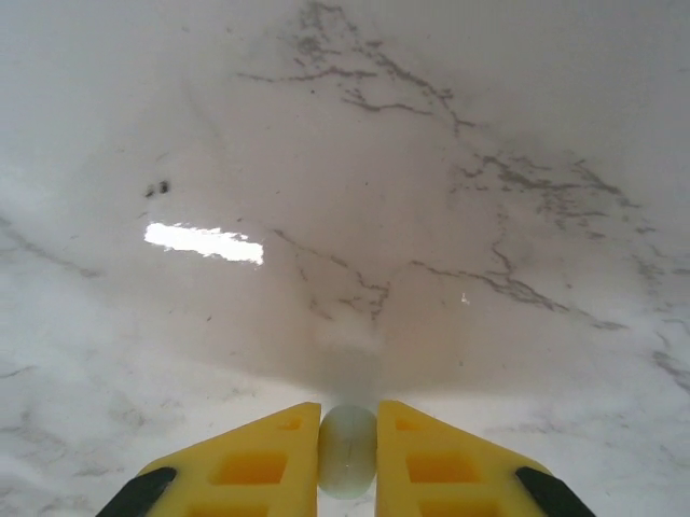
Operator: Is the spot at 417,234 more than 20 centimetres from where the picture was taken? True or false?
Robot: False
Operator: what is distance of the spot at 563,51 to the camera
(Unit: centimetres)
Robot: Approximately 6.5 centimetres
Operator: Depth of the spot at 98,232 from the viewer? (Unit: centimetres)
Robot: Approximately 8.6 centimetres
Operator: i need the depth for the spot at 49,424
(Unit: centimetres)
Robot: Approximately 11.6 centimetres
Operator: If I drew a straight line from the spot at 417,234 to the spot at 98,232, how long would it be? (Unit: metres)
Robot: Approximately 0.064 metres
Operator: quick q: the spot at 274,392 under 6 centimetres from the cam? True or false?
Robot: False
